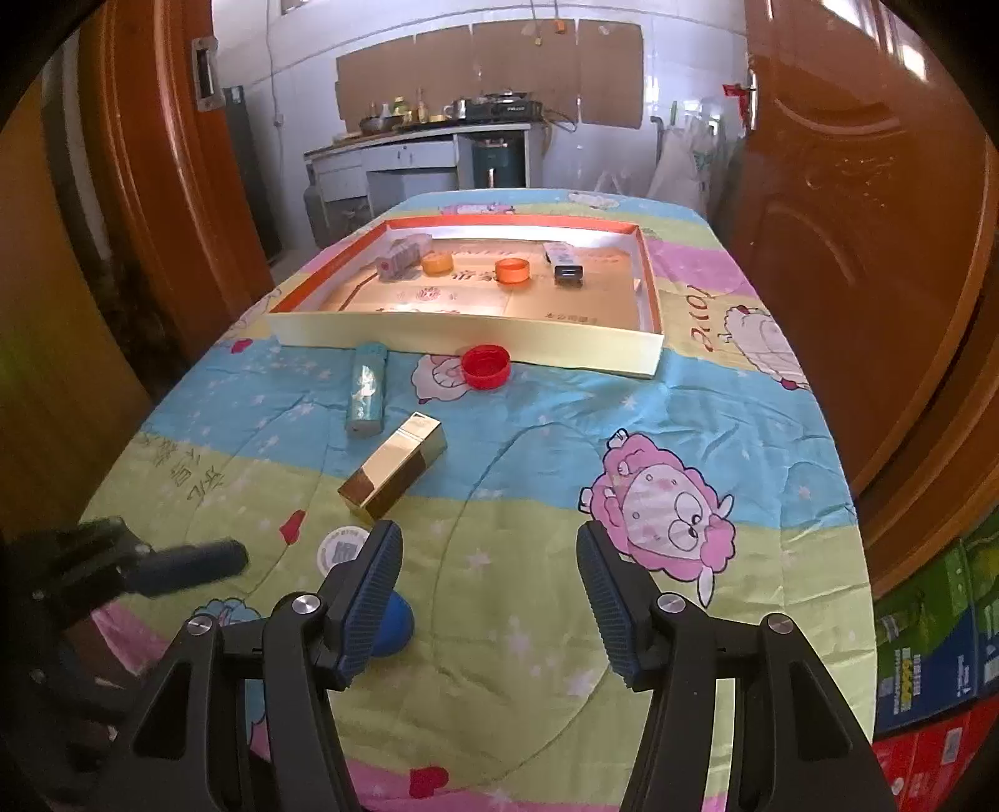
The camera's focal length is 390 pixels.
Q: Hey, can you tell me if the red cap at pixel (x=487, y=362) is narrower than 1.3 cm? Reply YES or NO.
A: NO
Q: Work out the camera-relative left/right, up/down and forward/back move that takes the red cap at pixel (x=487, y=362) to the spot where the small gold box at pixel (x=383, y=478) is. (Unit: cm)
A: left 4.7 cm, down 6.4 cm, back 6.9 cm
Q: Does the small gold box at pixel (x=383, y=478) span more than 1 cm in width? Reply YES or NO.
A: YES
